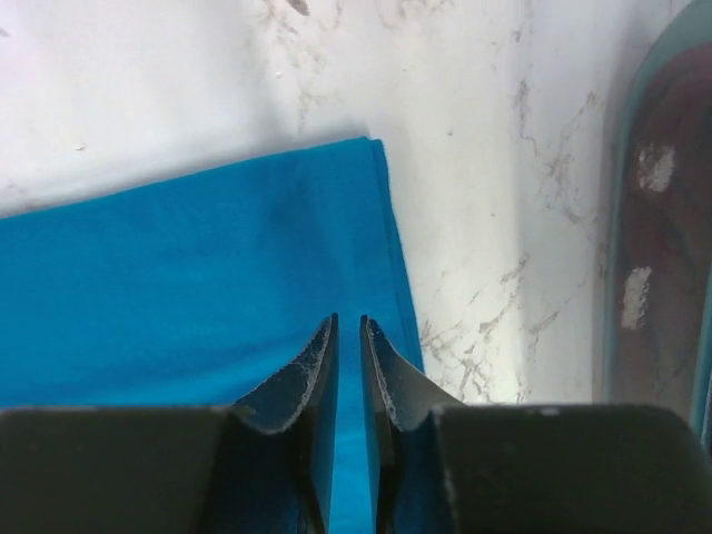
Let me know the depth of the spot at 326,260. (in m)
About 0.169 m

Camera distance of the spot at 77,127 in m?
About 0.138 m

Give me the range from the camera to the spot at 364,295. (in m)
About 0.177 m

